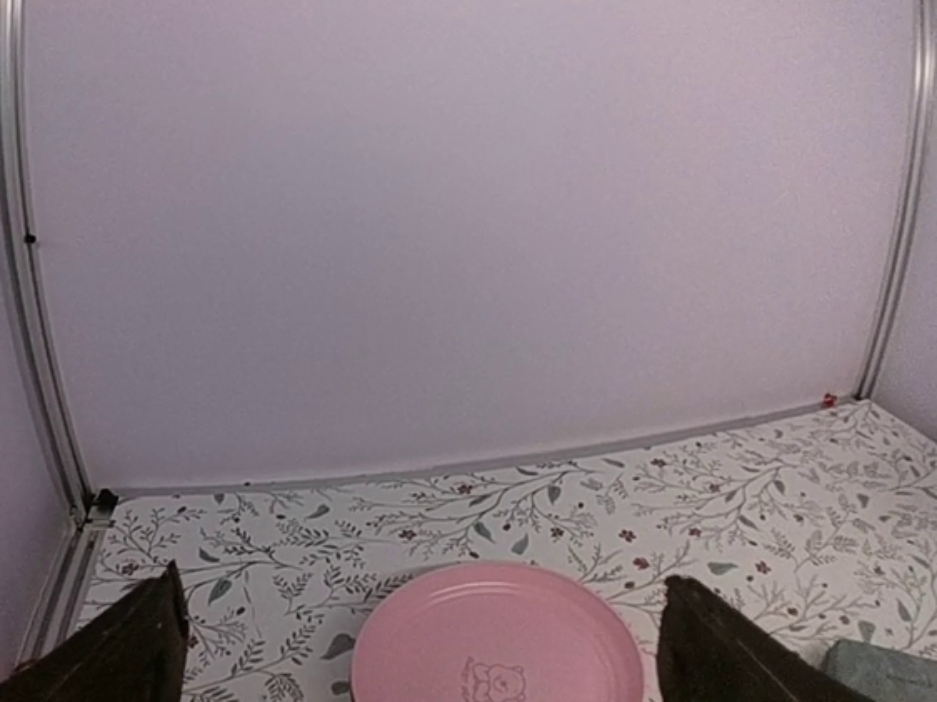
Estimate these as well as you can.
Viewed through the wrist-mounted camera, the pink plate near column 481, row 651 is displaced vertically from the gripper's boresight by 28 cm down.
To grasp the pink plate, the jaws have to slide right.
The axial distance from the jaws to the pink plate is 17 cm.
